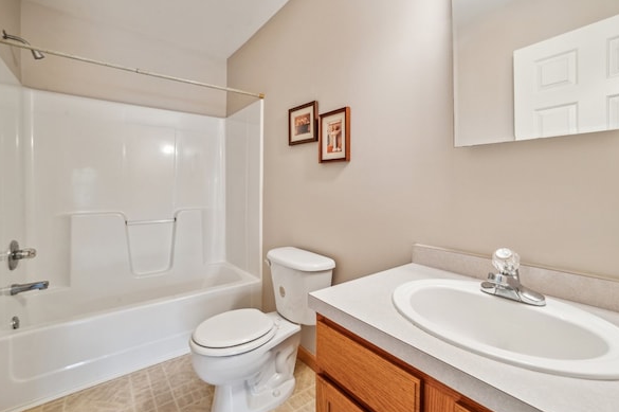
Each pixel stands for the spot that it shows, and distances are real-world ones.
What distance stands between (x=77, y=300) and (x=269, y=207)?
1594 millimetres

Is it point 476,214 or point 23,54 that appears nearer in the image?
point 476,214

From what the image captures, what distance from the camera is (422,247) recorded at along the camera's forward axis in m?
1.13

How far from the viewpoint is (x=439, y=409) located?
54cm

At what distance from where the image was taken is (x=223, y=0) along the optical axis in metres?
1.91

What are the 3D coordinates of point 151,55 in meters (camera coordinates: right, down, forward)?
(-1.40, -1.33, 2.45)

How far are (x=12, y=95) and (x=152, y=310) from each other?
1.59m

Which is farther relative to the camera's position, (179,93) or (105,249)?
(179,93)

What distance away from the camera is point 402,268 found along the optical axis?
1.09m

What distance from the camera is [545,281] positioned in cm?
82

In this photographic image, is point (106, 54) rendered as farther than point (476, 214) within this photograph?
Yes

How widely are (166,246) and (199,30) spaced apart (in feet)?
6.12

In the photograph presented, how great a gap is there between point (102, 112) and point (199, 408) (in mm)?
2224

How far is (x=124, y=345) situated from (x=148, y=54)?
233 centimetres

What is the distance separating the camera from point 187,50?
2.60 meters

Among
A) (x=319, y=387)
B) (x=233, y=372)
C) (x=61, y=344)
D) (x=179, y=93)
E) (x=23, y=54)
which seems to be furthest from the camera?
(x=179, y=93)

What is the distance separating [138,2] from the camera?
1952 mm

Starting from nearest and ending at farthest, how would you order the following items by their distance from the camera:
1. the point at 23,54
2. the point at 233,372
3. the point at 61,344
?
the point at 233,372, the point at 61,344, the point at 23,54

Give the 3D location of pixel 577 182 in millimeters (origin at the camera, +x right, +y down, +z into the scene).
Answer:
(771, -67, 791)

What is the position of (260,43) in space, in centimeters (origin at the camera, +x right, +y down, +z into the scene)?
(-39, -131, 223)

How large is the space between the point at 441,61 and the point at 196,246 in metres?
2.42

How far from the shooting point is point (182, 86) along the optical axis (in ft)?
8.54

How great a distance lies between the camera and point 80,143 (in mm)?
2121
